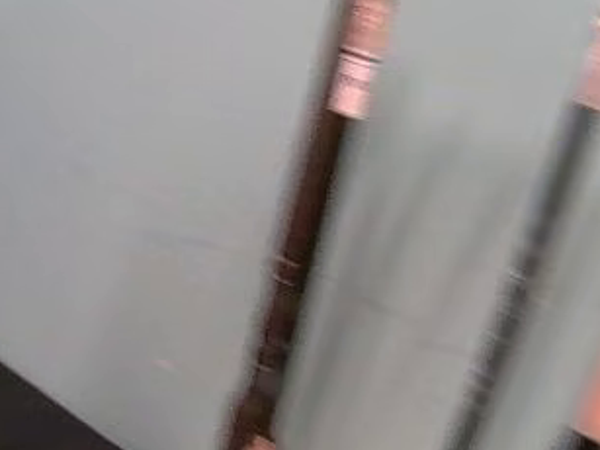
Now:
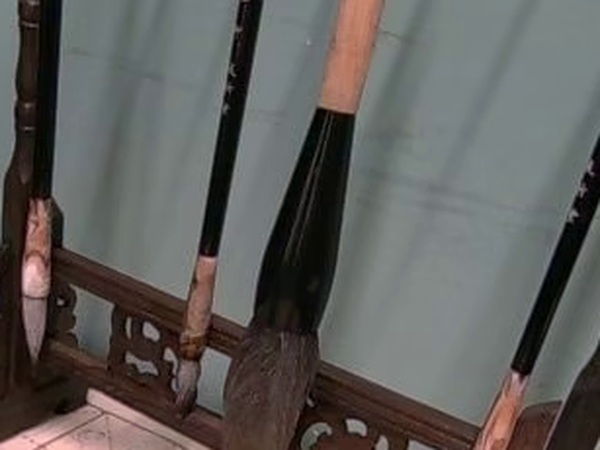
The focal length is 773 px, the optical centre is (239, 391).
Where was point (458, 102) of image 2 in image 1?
out of view
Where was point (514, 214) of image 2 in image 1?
out of view
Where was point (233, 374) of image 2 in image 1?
out of view
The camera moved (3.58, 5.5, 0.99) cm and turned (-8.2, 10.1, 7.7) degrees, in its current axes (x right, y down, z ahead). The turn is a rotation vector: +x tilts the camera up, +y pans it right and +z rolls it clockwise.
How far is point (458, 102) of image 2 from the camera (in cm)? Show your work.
Match in image 1: out of view, so can't triangulate
Depth by eye ≈ 33.6 cm
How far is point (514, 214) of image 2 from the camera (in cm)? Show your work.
Match in image 1: out of view, so can't triangulate
Depth by eye ≈ 34.1 cm
